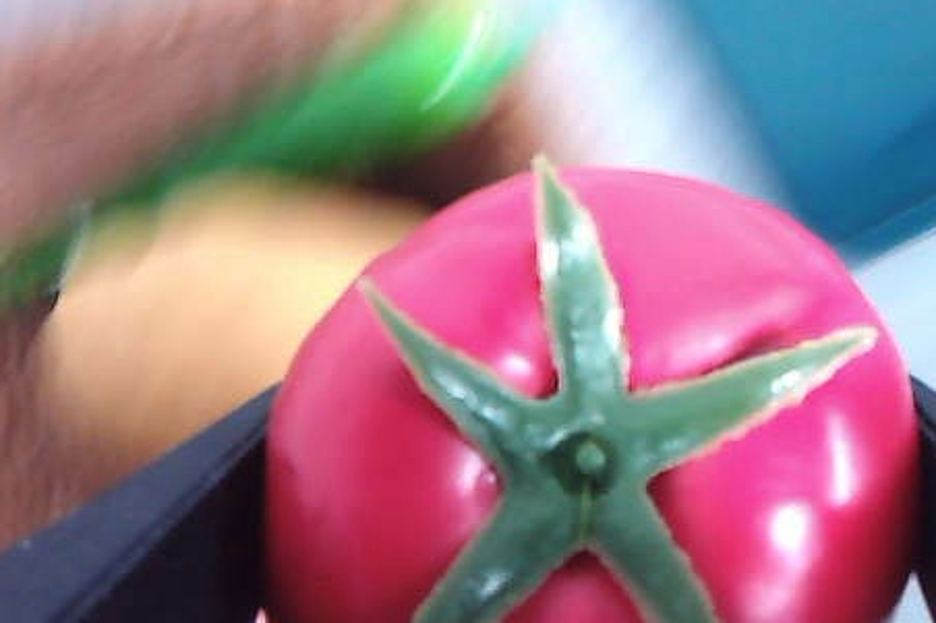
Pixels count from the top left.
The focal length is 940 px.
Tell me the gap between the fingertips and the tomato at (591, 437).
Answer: 2.6 centimeters
